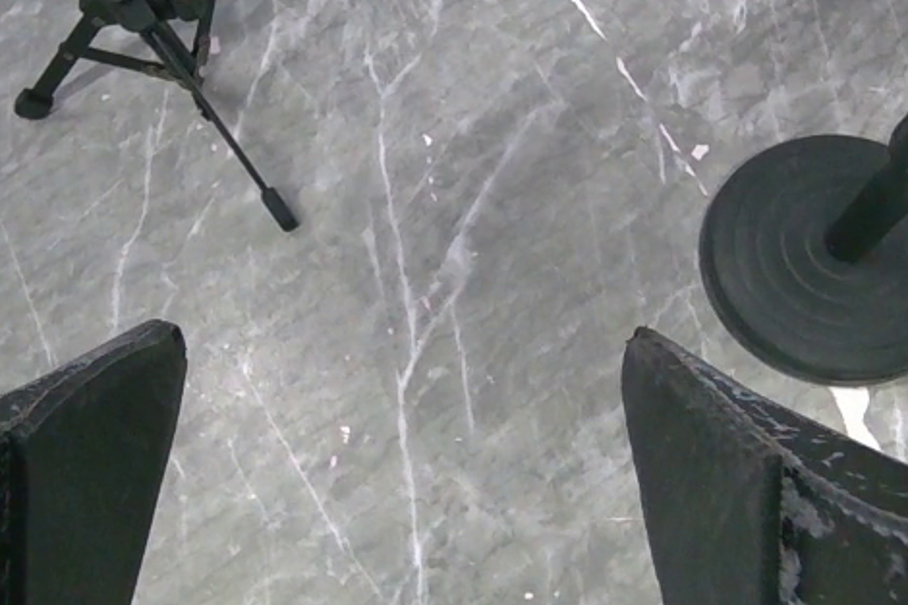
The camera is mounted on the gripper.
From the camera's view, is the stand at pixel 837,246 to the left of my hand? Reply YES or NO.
NO
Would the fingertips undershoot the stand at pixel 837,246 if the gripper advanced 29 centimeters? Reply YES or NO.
NO
